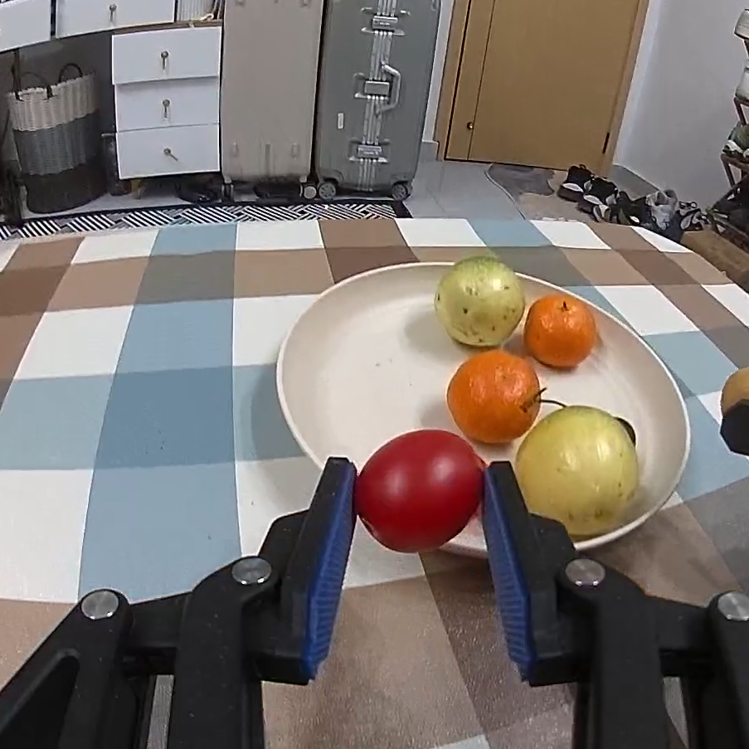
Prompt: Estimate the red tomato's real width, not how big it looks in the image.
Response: Approximately 3.1 centimetres

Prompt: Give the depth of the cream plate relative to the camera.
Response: Approximately 26.2 centimetres

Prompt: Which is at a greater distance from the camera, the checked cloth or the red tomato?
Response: The checked cloth

